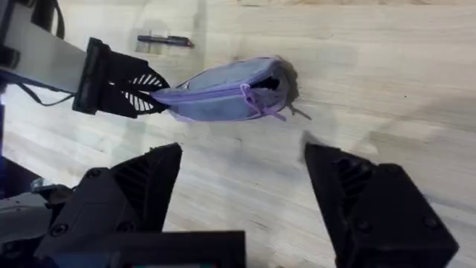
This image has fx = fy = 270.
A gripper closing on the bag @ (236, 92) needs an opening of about 8cm.
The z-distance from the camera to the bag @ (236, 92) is 33cm.
